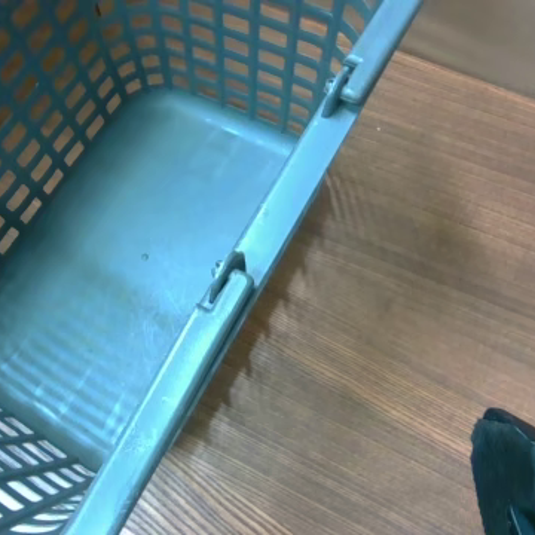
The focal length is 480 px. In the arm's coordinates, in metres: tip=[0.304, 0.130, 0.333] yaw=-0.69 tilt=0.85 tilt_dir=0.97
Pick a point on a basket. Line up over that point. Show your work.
Basket: at (37, 164)
Going straight down, the gripper lands at: (262, 459)
Gap right in the picture ≈ -0.201 m
Gap up in the picture ≈ 0.254 m
Picture right, in the arm's axes = (cos(yaw), sin(yaw)) = (cos(-0.69), sin(-0.69)) = (0.771, -0.637)
Picture up, in the arm's axes = (-sin(yaw), cos(yaw)) = (0.637, 0.771)
Move = gap right · picture right + gap up · picture up = -0.201 · (0.771, -0.637) + 0.254 · (0.637, 0.771) = (0.007, 0.324) m
New position = tip + move = (0.304, 0.130) + (0.007, 0.324) = (0.311, 0.454) m
Length of the move = √(0.007² + 0.324²) = 0.324 m
Lined up already (within 0.02 m)? 0.324 ≥ 0.02, so no
